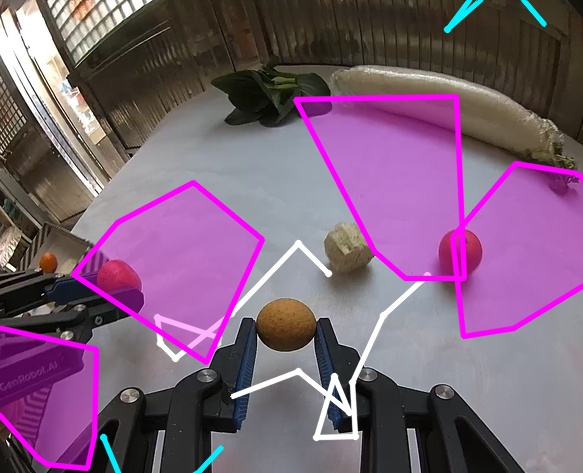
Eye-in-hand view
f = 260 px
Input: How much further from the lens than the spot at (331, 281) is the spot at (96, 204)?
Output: 0.148m.
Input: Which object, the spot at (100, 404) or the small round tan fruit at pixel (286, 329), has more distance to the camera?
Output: The spot at (100, 404).
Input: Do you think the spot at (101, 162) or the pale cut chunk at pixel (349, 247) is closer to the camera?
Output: The pale cut chunk at pixel (349, 247).
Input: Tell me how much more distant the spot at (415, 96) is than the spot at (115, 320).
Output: 0.129m.
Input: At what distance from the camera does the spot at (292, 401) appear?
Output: 0.128m.
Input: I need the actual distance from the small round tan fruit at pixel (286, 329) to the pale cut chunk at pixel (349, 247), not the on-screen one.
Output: 0.069m.
